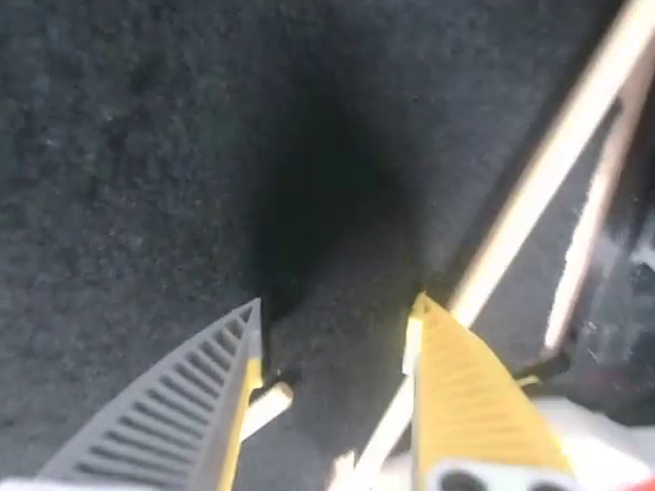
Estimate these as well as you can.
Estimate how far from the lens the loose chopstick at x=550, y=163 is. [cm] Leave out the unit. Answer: 13.2
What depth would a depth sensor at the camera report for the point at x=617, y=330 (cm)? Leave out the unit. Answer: 15.7
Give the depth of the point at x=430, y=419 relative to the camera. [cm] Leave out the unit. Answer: 9.6
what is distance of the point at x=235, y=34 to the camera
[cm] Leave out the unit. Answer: 11.0
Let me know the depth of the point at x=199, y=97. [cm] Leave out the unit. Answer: 11.4
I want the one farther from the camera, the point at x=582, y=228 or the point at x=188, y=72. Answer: point at x=582, y=228
